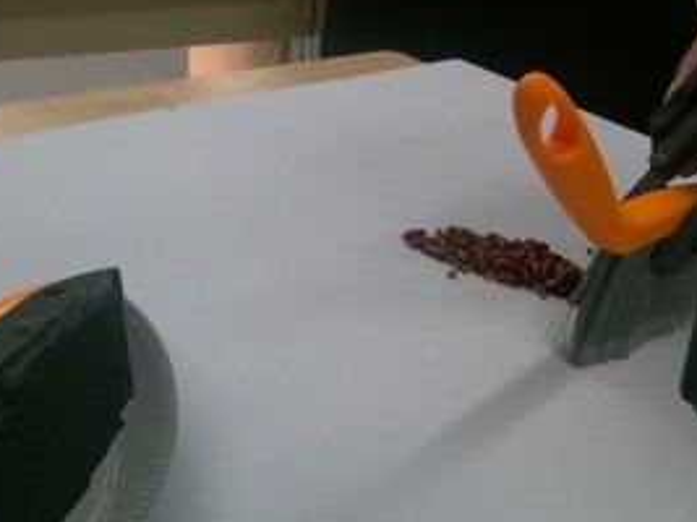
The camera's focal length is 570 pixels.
- Distance of point (465, 165) from the lens? I need it in meters.
- ~0.449 m.
- What distance separates point (338, 484) from the camera? I need it in meters.
- ~0.201 m.
- the depth at point (499, 340)? I need it in meters.
- ~0.281 m.
